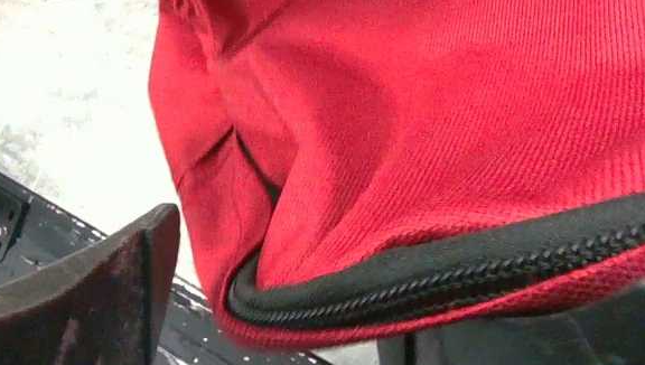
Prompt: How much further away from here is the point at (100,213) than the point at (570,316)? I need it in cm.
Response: 41.8 centimeters farther.

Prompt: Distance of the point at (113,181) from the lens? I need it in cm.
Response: 46.5 centimeters from the camera.

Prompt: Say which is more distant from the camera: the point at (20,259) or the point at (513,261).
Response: Farther: the point at (20,259)

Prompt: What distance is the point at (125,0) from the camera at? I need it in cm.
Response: Looks like 47.6 centimeters.

